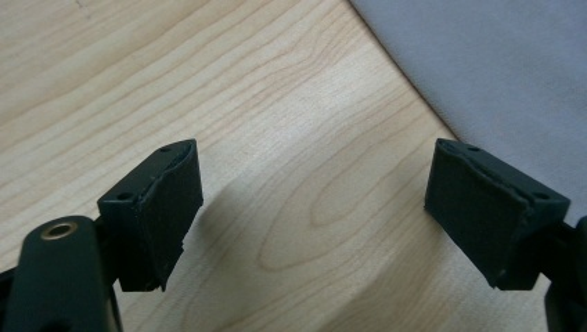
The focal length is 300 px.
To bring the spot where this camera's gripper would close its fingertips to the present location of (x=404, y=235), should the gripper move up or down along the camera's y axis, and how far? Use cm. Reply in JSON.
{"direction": "down", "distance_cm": 2.4}

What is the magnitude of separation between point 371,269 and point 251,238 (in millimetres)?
45

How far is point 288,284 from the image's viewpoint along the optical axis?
107 millimetres

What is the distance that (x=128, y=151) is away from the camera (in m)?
0.118

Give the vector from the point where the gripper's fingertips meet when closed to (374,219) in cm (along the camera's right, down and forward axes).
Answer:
(2.1, 1.8, 0.3)

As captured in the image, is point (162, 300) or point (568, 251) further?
point (162, 300)

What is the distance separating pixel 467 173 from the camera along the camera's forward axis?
82 mm

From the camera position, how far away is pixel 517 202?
6.7 cm

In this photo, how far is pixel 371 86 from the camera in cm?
13.5

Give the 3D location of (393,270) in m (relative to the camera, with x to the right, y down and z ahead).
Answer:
(0.036, 0.038, 0.109)

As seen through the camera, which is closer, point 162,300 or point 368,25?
point 162,300

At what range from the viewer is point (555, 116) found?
0.130 metres

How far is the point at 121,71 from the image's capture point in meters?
0.134

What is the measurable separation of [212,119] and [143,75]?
4.1 cm

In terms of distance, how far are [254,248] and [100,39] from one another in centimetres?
12.4

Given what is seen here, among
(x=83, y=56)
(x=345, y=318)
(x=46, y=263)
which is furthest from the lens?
(x=83, y=56)

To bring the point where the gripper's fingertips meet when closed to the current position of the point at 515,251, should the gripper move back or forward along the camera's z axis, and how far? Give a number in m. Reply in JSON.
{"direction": "back", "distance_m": 0.042}

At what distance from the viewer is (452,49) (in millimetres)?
140

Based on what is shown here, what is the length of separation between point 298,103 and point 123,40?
0.090 meters

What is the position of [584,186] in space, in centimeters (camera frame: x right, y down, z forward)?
(11.7, 0.8, 12.0)

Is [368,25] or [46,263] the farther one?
[368,25]

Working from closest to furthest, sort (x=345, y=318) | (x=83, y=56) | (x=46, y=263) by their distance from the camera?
(x=46, y=263)
(x=345, y=318)
(x=83, y=56)

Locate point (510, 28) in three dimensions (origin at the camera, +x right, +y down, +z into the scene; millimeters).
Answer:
(105, -67, 144)

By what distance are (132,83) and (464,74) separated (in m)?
0.149

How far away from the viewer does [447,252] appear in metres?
0.113

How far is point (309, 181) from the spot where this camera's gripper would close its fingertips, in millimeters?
10

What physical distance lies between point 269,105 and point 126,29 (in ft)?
0.276
